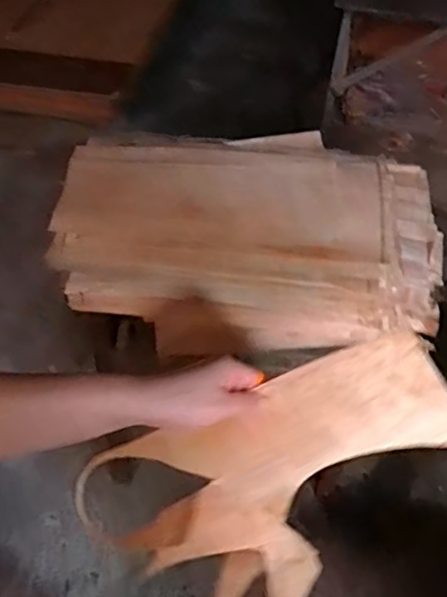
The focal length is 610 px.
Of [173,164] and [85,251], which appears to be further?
[173,164]

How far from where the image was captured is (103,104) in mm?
2483

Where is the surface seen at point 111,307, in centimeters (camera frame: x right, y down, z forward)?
(-18.5, 1.4, 102.3)

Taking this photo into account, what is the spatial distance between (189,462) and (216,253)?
502mm

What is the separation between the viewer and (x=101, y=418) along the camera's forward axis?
0.509 meters

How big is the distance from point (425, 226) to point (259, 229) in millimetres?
331

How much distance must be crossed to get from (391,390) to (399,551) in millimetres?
1059

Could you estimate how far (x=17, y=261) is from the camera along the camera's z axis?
7.058 ft

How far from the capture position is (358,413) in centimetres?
55.3

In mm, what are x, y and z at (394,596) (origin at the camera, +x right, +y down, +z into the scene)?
(372, 643, 1369)

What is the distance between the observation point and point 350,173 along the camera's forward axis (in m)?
1.093

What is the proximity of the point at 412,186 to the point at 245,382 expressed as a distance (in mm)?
818

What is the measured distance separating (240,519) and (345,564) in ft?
3.109

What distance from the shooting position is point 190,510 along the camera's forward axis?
580 millimetres

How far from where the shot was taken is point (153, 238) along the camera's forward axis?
40.80 inches

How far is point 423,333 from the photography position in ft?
3.335

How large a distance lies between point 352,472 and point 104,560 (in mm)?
634

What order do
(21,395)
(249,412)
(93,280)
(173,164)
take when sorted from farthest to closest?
(173,164) → (93,280) → (249,412) → (21,395)

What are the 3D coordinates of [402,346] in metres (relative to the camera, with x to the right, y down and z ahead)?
(0.151, 0.040, 0.513)

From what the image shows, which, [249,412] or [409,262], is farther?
[409,262]

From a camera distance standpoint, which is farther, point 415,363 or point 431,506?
point 431,506

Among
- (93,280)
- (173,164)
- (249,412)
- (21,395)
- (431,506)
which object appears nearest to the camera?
(21,395)

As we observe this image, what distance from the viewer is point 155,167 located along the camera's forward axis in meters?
1.174
